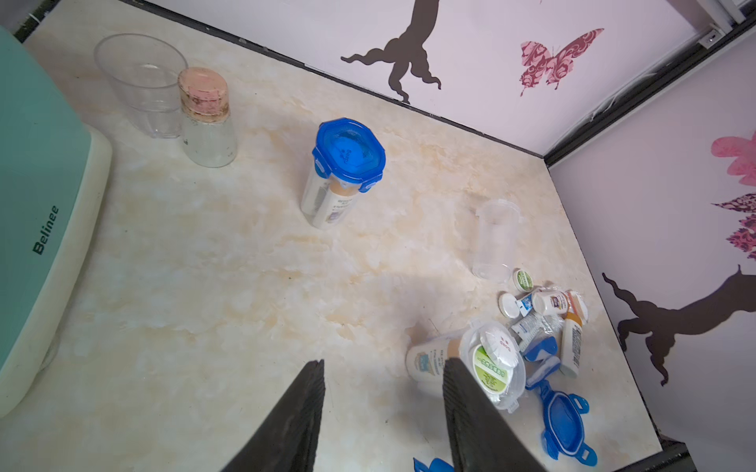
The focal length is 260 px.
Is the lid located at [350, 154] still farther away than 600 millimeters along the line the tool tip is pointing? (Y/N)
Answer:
N
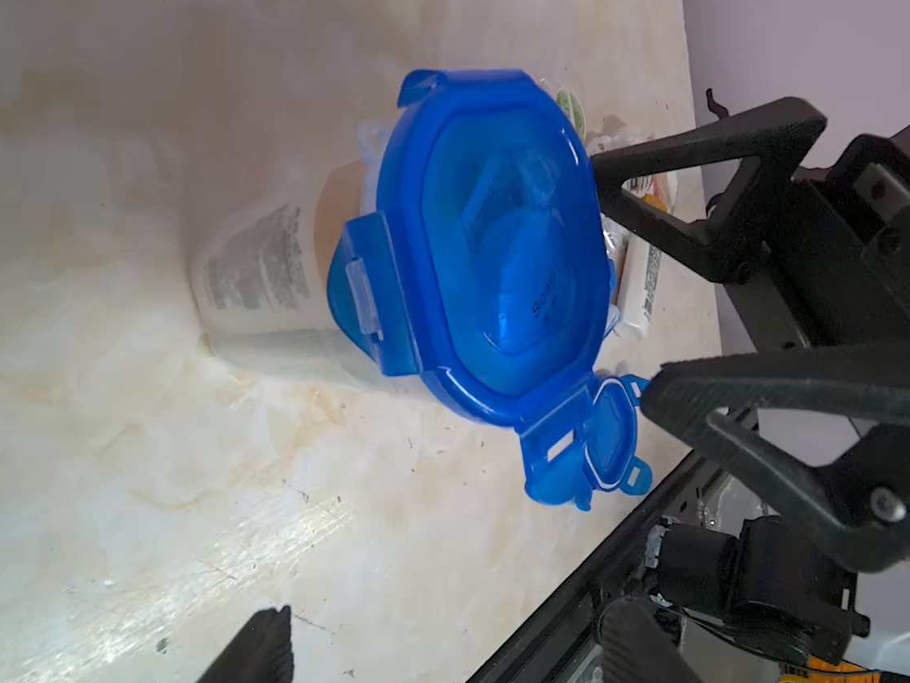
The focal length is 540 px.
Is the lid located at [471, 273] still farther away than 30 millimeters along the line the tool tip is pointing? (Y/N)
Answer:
Y
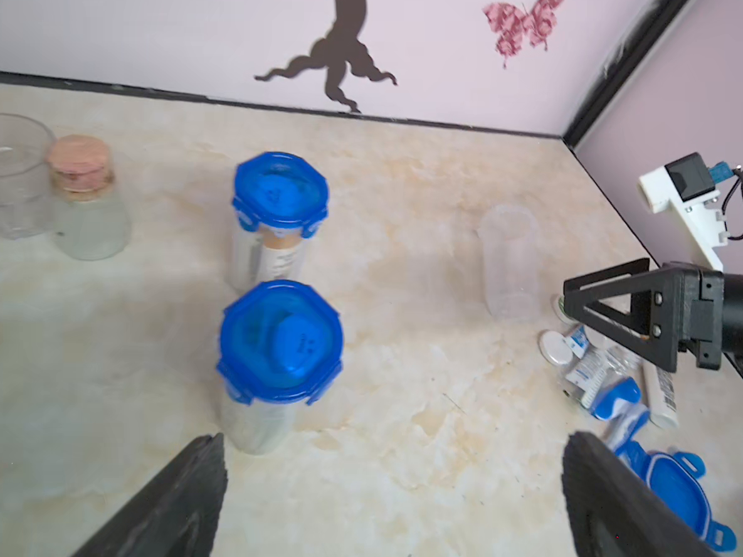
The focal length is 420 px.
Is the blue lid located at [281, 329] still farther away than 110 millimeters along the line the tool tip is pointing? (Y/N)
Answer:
Y
